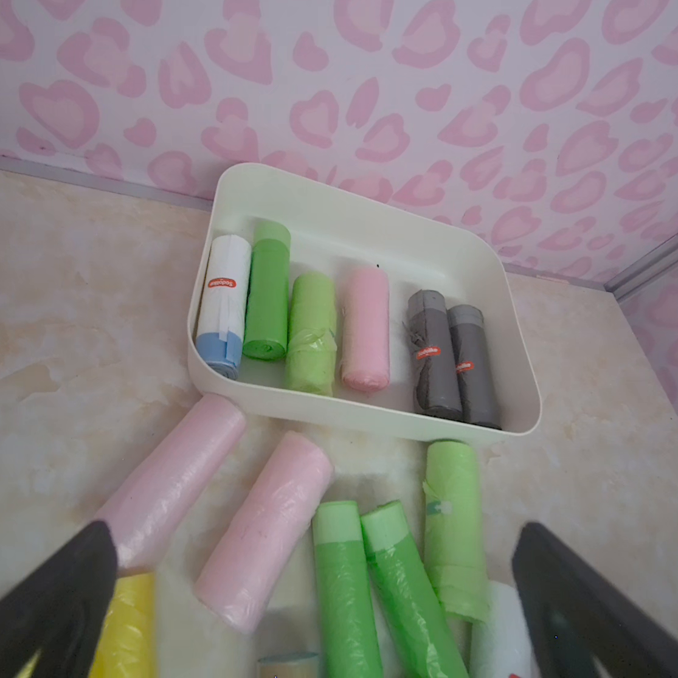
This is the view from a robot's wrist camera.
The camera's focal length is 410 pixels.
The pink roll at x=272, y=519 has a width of 4.9 cm.
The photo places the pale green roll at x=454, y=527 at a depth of 35.3 cm.
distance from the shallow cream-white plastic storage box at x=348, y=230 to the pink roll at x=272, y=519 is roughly 33.1 cm
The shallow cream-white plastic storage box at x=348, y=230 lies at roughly 51.8 cm from the camera.
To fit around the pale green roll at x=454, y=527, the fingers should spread 5.0 cm.
